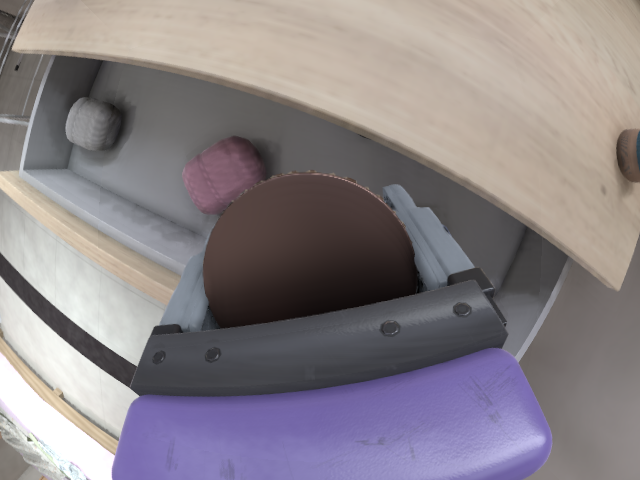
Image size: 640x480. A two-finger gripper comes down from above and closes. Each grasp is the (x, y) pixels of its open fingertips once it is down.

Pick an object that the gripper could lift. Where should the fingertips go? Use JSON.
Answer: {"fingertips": [[83, 150], [109, 96]]}

